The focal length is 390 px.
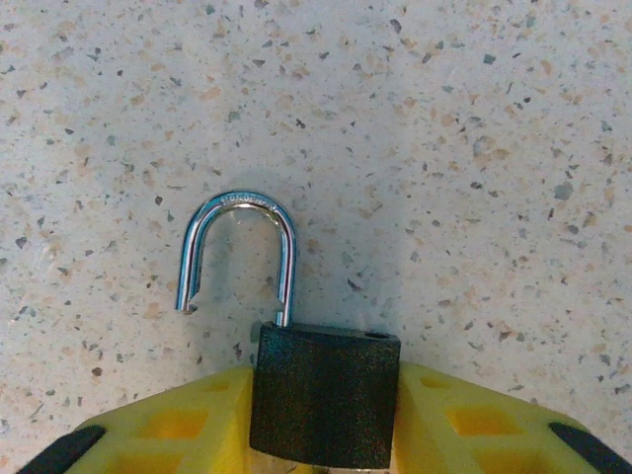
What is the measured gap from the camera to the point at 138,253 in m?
0.098

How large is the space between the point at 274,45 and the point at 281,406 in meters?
0.089

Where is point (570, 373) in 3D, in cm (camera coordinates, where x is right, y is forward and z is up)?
(6.3, 9.5, -3.3)

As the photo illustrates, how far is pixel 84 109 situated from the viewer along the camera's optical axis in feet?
0.327

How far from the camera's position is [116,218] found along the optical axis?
98 millimetres

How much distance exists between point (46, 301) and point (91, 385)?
0.024m

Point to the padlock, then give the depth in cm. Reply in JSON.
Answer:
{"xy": [326, 395], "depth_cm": 8.4}

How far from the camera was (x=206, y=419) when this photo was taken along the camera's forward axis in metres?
0.067

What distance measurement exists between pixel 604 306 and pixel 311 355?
0.075 meters

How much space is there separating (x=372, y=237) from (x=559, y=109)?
0.193 feet

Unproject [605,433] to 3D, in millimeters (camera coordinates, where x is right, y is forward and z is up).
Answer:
(71, 95, -48)

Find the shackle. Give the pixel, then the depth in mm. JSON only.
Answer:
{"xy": [242, 246], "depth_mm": 98}

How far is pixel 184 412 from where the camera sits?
7.1 centimetres

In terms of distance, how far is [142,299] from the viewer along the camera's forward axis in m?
0.097

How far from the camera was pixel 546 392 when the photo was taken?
0.313 feet

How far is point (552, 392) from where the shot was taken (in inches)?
3.75
